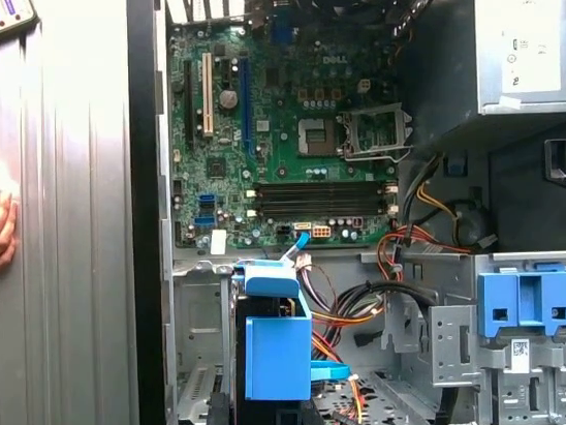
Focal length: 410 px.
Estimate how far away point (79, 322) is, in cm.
46.8
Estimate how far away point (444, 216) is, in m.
0.450
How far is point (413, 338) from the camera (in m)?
0.403
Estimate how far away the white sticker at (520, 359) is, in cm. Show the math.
True span ~ 2.5 cm
Endpoints: (520, 339), (520, 372)
Span in pixels = 372 - 339 = 33 px
Distance = focal length * true span / span in pixels = 410 * 2.5 / 33 = 31.1 cm
